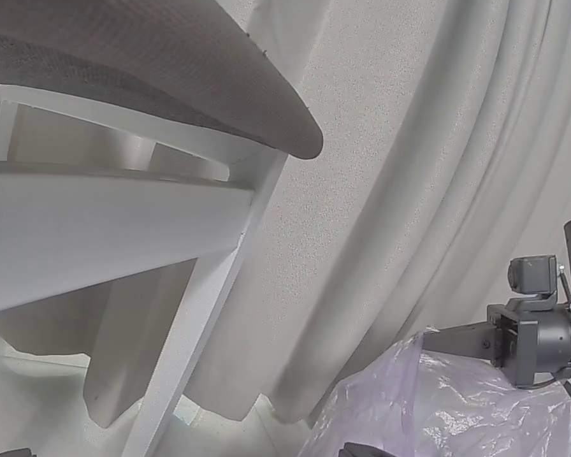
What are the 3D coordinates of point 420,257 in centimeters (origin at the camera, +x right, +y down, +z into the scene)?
(20.6, 3.8, 51.2)

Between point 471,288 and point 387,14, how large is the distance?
2.072ft

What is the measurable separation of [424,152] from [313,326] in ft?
1.03

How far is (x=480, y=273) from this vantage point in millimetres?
773

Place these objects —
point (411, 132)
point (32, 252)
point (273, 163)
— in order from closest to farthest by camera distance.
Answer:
point (32, 252) < point (273, 163) < point (411, 132)

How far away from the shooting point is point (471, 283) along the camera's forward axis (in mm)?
778

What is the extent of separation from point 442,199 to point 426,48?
0.678ft

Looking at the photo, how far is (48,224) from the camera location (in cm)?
7.0

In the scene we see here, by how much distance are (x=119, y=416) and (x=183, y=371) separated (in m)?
0.24

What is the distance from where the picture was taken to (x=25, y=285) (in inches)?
2.70

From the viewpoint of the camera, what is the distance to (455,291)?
30.68 inches

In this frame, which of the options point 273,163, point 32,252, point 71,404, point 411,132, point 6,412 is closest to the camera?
point 32,252

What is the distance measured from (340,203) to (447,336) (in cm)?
20.1

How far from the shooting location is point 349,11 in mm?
403

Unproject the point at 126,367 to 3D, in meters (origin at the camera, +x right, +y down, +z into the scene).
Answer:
(-0.182, 0.163, 0.334)

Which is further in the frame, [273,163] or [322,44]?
[322,44]

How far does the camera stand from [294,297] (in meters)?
0.45

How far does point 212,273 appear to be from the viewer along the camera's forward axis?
0.746 feet

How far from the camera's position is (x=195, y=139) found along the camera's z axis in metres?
0.22

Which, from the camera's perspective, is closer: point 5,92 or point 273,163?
point 273,163

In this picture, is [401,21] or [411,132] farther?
[411,132]

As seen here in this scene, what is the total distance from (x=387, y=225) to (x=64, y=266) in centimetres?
47.2

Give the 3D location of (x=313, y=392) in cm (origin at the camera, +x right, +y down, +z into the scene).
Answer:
(6.2, 28.1, 54.6)
